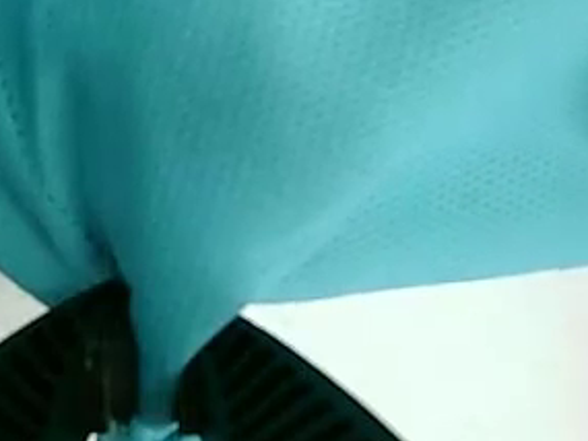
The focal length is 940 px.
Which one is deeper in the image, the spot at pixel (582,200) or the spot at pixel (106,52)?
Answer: The spot at pixel (582,200).
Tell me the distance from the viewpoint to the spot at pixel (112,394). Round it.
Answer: 12 cm.
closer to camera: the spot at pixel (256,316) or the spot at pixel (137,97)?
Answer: The spot at pixel (137,97).
